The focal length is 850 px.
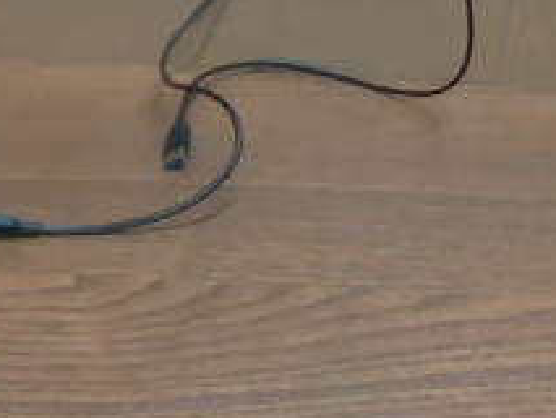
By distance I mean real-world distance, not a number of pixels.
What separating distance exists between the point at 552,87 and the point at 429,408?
36.0cm

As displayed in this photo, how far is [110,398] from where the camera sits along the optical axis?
0.338m

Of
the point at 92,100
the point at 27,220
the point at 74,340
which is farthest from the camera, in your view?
the point at 92,100

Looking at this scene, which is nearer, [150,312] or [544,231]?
[150,312]

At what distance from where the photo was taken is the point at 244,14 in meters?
0.601

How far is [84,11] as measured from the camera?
604 millimetres

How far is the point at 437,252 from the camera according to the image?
17.02 inches

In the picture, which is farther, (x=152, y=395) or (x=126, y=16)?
(x=126, y=16)

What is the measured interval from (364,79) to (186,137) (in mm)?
164

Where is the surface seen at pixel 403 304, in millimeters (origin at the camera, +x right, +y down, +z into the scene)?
(59, 44, 395)

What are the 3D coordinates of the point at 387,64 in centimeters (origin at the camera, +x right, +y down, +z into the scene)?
(8.1, -10.6, 61.5)

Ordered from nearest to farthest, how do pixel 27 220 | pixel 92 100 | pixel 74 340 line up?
pixel 74 340 → pixel 27 220 → pixel 92 100

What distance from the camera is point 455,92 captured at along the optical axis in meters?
0.603

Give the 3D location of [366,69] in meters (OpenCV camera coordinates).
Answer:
(0.066, -0.102, 0.617)

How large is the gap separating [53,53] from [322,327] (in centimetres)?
34.3

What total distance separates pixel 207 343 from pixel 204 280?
4.4 cm

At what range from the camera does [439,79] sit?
61.9cm

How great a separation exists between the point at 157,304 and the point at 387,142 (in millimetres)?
208

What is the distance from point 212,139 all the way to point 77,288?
161 mm

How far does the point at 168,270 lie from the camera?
411mm

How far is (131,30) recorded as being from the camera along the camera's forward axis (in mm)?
609

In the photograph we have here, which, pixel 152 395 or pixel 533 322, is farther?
pixel 533 322

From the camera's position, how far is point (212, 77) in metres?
0.606
